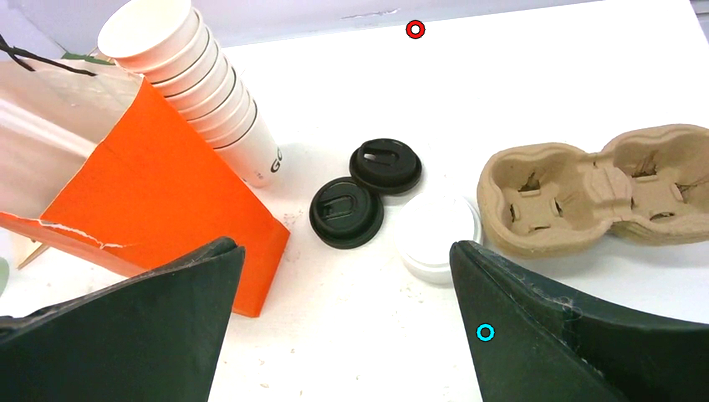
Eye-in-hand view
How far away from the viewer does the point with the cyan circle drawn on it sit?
11.2cm.
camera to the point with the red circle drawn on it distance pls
57.9cm.
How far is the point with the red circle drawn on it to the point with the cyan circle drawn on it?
56.6cm.
